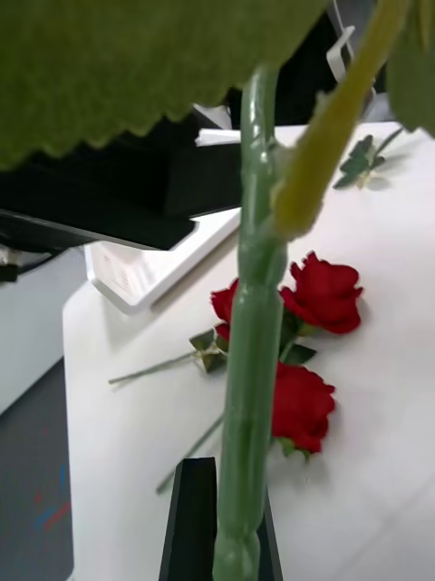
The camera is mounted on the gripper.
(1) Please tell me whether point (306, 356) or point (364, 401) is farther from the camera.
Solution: Point (306, 356).
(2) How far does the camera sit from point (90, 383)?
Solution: About 615 mm.
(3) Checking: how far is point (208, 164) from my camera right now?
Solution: About 160 mm.
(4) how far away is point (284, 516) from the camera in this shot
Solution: About 286 mm.
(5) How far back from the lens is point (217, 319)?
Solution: About 516 mm.
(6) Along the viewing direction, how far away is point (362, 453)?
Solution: About 283 mm.
